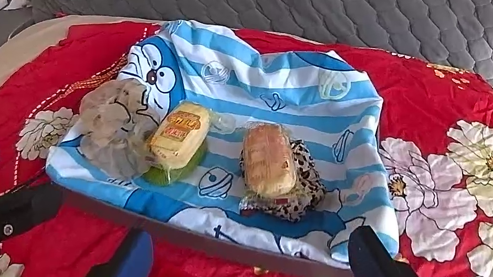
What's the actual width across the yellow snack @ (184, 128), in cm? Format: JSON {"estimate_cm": 4.5}
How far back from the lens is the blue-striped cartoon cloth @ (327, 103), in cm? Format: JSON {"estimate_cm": 35.8}
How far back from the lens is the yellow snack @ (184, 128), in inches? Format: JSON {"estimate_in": 12.1}
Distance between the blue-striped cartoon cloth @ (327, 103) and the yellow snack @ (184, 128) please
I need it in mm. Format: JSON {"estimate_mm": 163}
